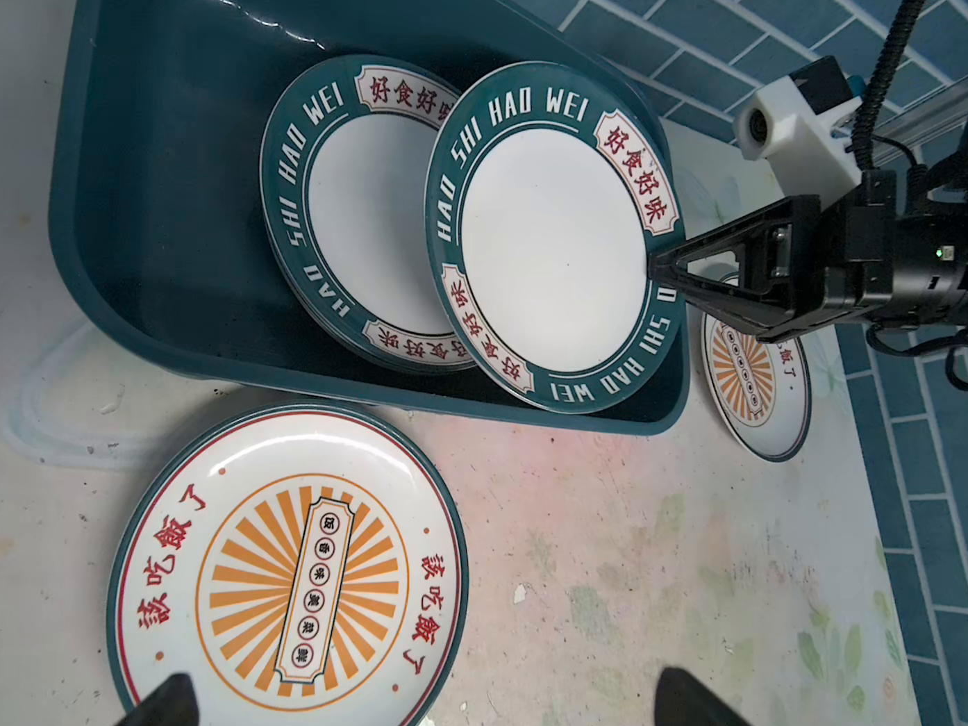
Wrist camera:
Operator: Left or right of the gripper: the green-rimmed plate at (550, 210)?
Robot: right
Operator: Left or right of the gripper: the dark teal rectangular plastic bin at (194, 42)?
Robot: left
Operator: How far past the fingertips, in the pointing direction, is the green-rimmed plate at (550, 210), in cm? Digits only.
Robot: 24
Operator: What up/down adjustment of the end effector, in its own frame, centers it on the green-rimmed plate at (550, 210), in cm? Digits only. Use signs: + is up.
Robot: 7
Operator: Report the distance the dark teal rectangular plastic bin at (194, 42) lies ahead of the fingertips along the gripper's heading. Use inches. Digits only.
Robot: 10
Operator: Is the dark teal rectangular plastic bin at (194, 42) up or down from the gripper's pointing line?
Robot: up
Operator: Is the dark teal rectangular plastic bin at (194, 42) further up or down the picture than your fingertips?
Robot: up
